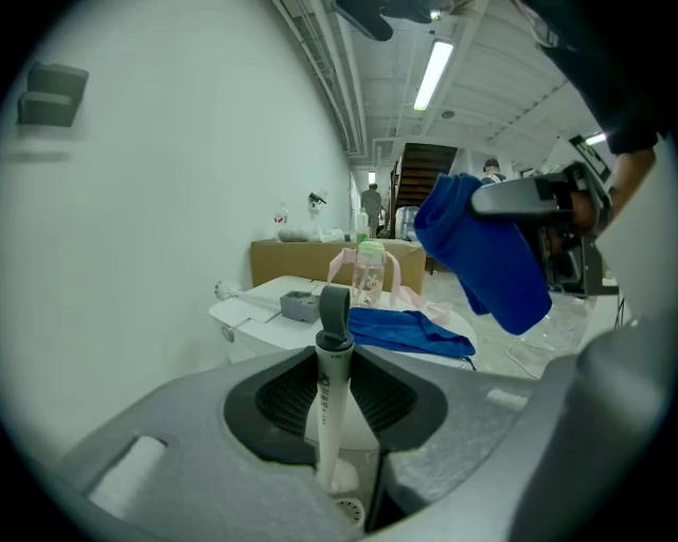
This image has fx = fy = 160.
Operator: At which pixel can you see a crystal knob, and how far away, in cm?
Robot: The camera can't see the crystal knob from here.
